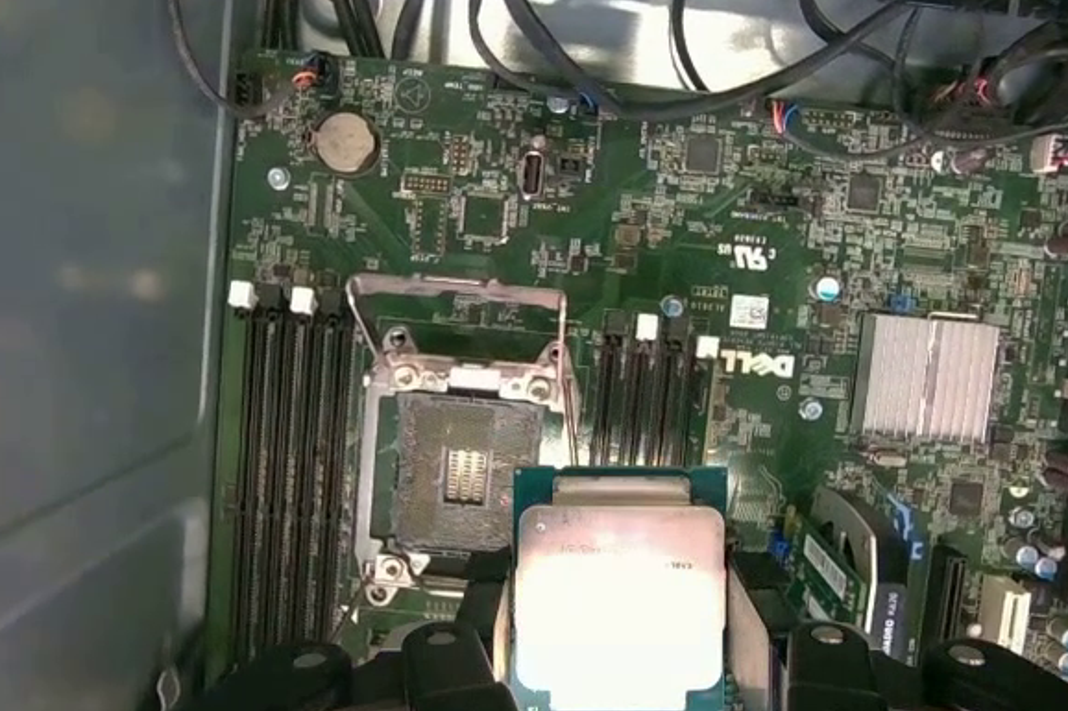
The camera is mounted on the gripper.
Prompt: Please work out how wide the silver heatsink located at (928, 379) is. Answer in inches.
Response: For the silver heatsink located at (928, 379), the width is 2 in.

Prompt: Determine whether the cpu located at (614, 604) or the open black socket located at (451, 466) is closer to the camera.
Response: Of the cpu located at (614, 604) and the open black socket located at (451, 466), the lower depth value goes to the cpu.

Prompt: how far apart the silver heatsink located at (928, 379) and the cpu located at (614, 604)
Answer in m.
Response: Going straight from the silver heatsink located at (928, 379) to the cpu located at (614, 604) covers 0.16 m.

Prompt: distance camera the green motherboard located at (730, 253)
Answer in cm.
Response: The green motherboard located at (730, 253) sits 26 cm from the camera.

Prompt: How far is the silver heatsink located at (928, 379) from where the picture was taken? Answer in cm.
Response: Looking through the camera, the silver heatsink located at (928, 379) is about 25 cm away.

